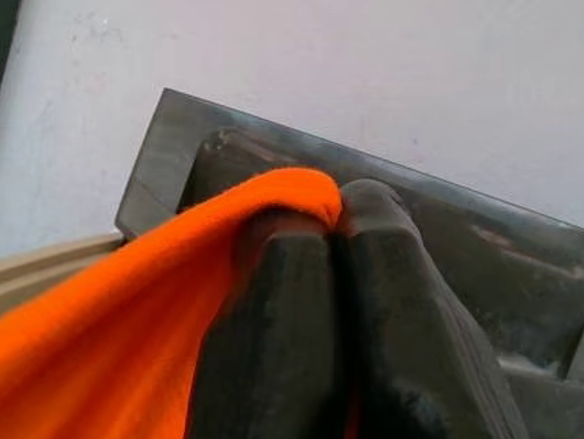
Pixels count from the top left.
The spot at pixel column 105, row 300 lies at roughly 81 mm from the camera.
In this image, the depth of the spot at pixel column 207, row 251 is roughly 84 mm.
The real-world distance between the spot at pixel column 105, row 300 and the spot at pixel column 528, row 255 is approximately 365 mm.
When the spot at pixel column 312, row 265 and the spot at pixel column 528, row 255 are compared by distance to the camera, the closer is the spot at pixel column 312, row 265.
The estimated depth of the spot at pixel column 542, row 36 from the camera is 516 mm.
